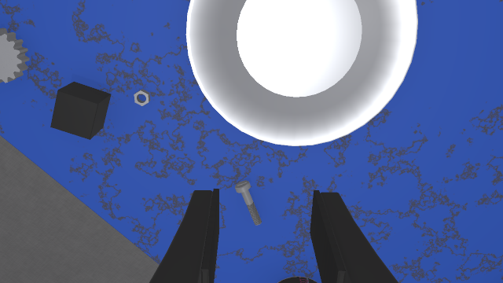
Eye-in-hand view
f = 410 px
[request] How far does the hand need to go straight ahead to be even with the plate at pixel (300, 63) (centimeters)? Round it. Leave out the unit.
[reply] 26
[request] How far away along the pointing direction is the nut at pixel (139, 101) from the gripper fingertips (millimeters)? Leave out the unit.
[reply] 263
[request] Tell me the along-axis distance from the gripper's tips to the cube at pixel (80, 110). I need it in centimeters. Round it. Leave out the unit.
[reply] 23
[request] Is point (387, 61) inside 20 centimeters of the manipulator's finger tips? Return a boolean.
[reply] false
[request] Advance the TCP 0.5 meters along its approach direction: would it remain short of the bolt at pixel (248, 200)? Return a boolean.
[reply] false
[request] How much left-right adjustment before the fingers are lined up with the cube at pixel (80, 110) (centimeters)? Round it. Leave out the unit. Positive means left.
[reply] +15
